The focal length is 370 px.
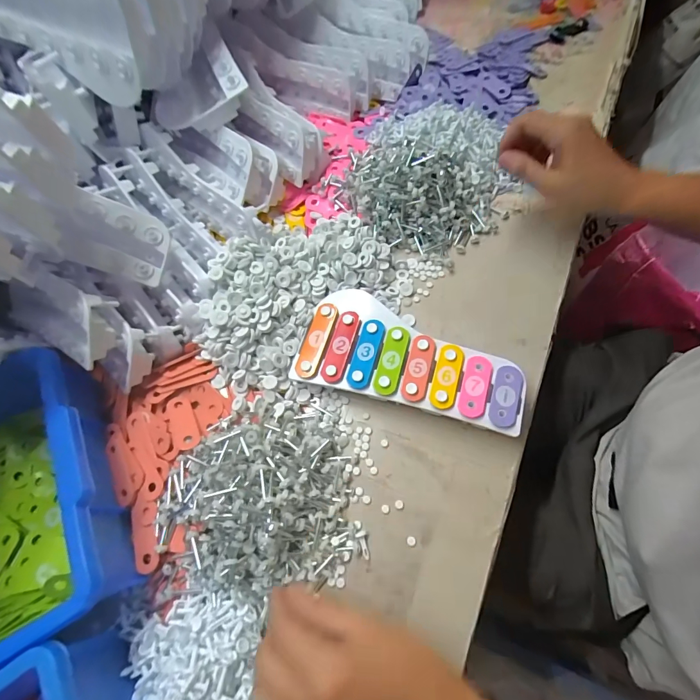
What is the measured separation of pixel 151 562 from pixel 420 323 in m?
0.358

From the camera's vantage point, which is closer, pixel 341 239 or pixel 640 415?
pixel 640 415

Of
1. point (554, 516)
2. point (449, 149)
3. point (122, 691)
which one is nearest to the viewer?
point (122, 691)

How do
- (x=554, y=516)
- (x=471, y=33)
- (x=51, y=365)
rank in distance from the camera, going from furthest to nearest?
(x=471, y=33), (x=554, y=516), (x=51, y=365)

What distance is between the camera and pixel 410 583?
1.069 feet

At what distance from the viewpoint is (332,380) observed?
376 millimetres

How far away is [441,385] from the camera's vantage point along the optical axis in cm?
35.5

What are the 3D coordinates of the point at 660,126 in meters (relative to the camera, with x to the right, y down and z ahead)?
(0.689, -0.495, 0.831)

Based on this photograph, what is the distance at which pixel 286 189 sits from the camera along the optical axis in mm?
507

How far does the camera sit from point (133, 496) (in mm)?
360

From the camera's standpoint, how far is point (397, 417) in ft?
1.283

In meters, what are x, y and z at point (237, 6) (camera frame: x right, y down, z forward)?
(-0.143, -0.437, 0.477)

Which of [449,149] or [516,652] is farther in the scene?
[516,652]

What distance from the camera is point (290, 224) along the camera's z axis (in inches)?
19.33

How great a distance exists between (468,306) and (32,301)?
0.524 metres

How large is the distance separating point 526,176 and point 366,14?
41.4 centimetres

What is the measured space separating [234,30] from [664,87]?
1.013 metres

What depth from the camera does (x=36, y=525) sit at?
14.32 inches

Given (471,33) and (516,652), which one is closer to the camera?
(516,652)

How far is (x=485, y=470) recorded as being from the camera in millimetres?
354

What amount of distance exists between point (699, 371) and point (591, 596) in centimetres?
23.7

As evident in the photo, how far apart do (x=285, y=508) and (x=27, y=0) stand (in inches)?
21.27

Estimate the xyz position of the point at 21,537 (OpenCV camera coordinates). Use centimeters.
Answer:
(-31.3, 17.8, 35.7)
